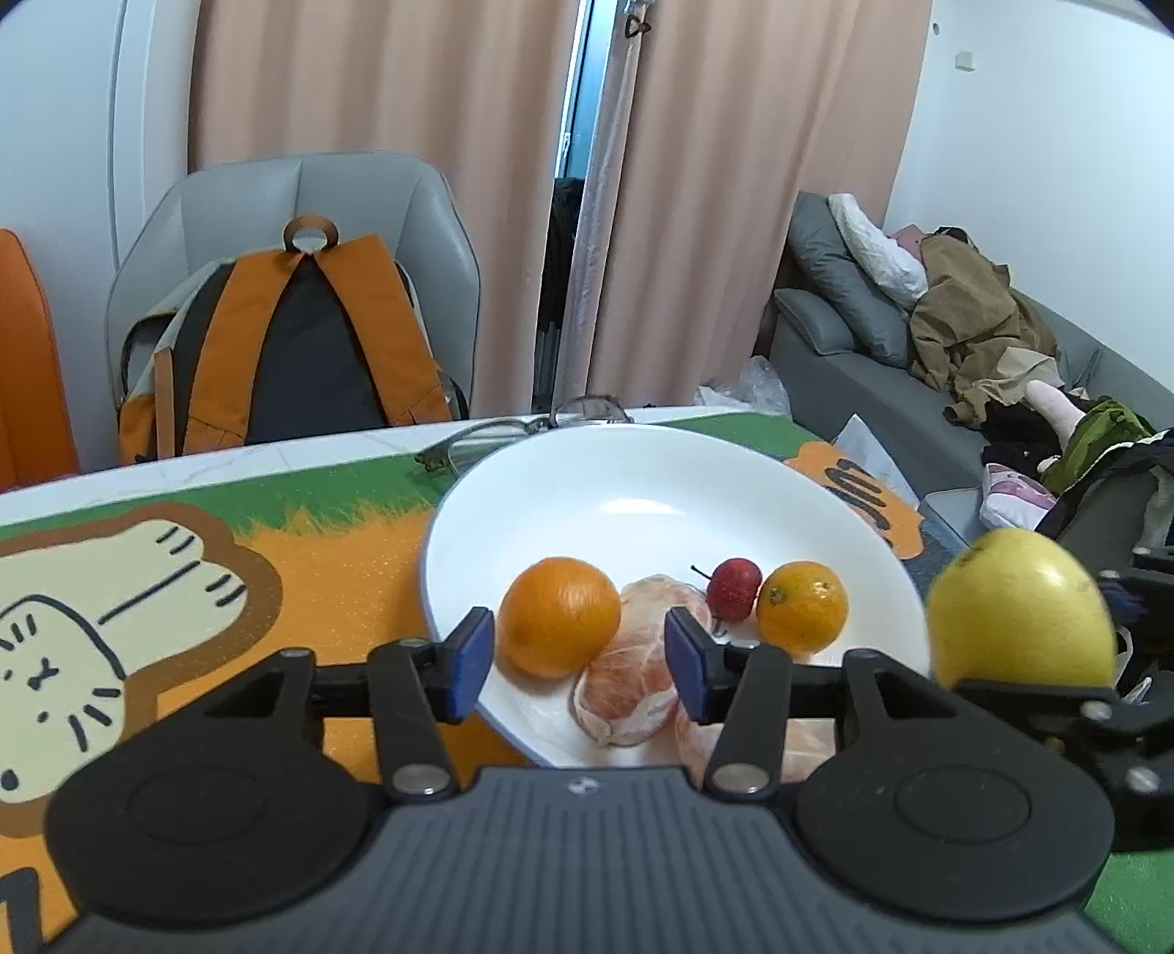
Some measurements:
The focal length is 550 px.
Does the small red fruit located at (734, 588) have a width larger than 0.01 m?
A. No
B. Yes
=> B. Yes
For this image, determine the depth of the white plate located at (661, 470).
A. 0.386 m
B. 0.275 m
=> B. 0.275 m
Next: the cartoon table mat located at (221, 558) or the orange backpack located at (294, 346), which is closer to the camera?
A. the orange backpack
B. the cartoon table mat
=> B. the cartoon table mat
